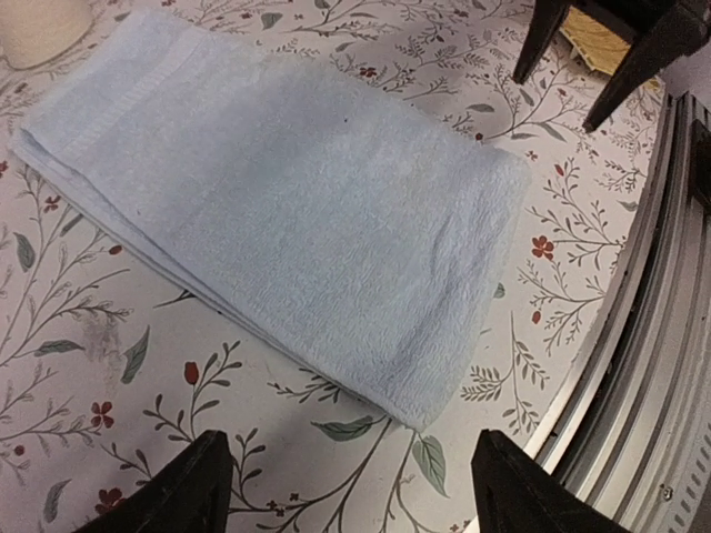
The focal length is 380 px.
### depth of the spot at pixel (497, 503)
78 mm

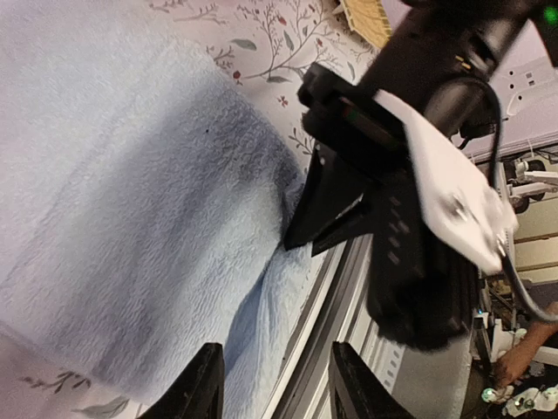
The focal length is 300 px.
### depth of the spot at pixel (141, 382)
115 mm

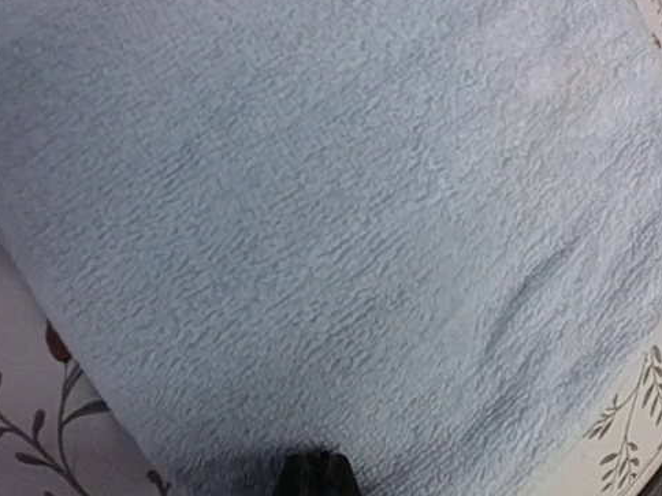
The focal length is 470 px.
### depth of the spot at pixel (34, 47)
84 mm

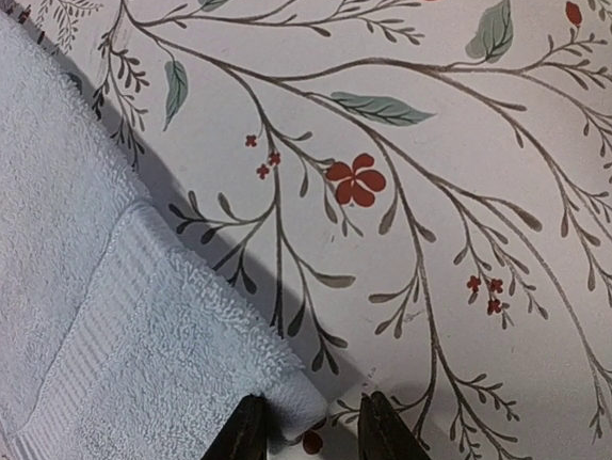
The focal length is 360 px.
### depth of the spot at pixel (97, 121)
123 mm

